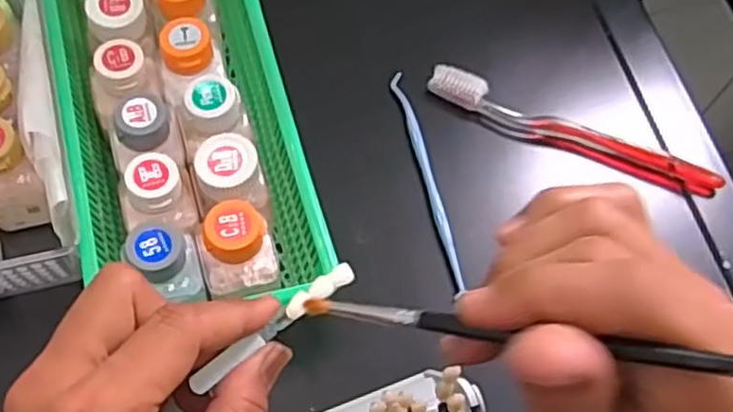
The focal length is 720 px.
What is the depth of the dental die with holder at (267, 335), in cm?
27.7
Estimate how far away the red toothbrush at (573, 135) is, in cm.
45.8
